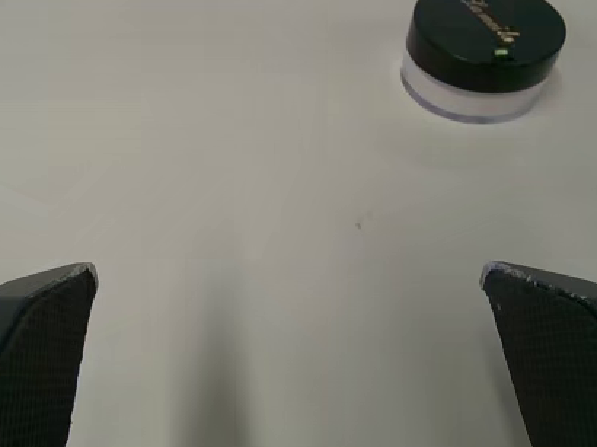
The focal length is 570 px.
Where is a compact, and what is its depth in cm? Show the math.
Location: (485, 40)
Edge pixels: (408, 34), (551, 69)
Apparent size = √((551 - 408)² + (69 - 34)²) = 147 px
Physical size ≈ 4.9 cm
Depth = focal length · physical size / apparent size = 570 · 4.9 / 147 = 19.0 cm
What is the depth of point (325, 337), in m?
0.152
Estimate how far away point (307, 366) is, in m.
0.148
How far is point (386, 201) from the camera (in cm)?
18.0
